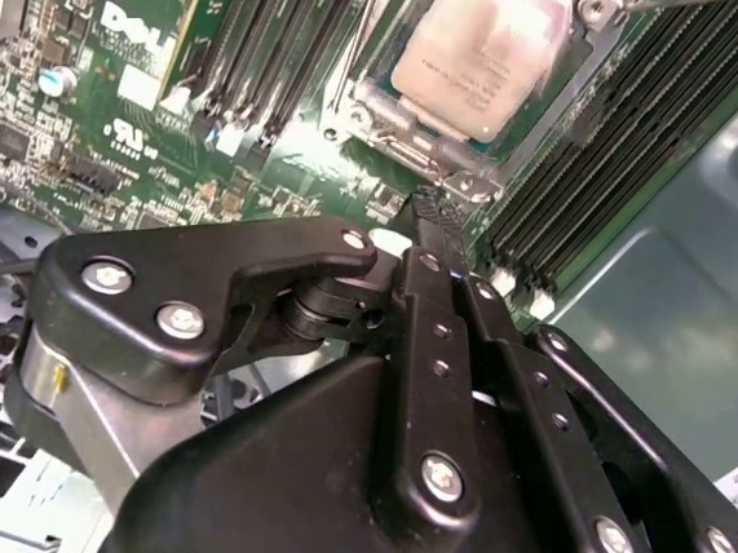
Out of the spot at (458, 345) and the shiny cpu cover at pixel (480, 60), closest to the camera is the spot at (458, 345).
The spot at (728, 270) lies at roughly 153 millimeters from the camera.
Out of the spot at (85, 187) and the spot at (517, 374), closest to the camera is the spot at (517, 374).
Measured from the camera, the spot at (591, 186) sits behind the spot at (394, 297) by 84 millimeters.
